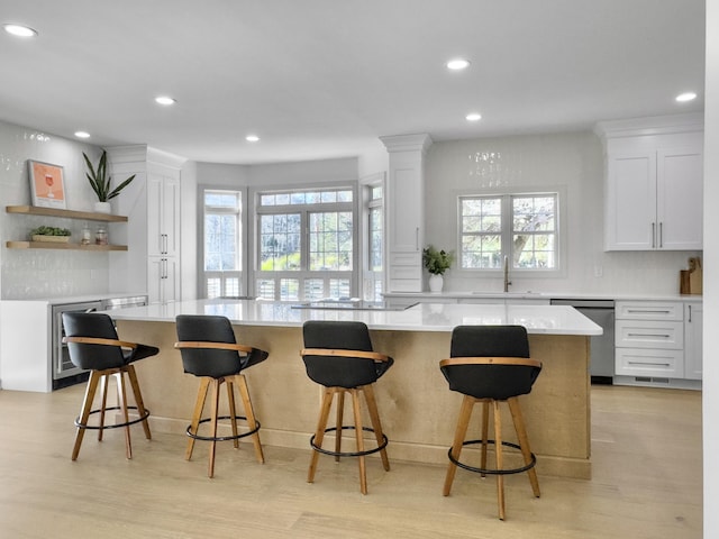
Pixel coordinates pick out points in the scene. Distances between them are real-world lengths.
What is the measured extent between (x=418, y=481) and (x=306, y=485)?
610 mm

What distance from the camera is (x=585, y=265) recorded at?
5.64m

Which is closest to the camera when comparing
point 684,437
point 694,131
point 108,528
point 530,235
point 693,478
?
point 108,528

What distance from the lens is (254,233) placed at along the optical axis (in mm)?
7406

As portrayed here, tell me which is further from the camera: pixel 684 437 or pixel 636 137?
pixel 636 137

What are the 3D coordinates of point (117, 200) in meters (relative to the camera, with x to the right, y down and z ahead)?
(-2.98, -0.85, 6.32)

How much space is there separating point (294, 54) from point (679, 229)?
4.06 meters

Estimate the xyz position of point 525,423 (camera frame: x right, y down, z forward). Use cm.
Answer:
(94, 87, 290)

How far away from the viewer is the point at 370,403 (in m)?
2.84

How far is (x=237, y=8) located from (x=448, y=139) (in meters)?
3.53

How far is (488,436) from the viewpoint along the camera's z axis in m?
2.95

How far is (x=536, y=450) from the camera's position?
2891 mm

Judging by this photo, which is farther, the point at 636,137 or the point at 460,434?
the point at 636,137

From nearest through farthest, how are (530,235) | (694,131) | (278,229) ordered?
1. (694,131)
2. (530,235)
3. (278,229)

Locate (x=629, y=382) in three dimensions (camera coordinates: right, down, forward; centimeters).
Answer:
(263, 110, 501)

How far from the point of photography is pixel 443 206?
20.0 ft

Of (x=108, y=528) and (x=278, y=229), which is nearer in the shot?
(x=108, y=528)

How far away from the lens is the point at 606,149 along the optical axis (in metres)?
5.38

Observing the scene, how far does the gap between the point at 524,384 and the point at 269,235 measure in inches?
216

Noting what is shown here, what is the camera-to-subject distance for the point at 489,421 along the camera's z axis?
2.99 m

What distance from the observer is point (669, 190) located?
5086 mm

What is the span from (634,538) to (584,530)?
196mm

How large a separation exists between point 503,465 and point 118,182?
5517 millimetres
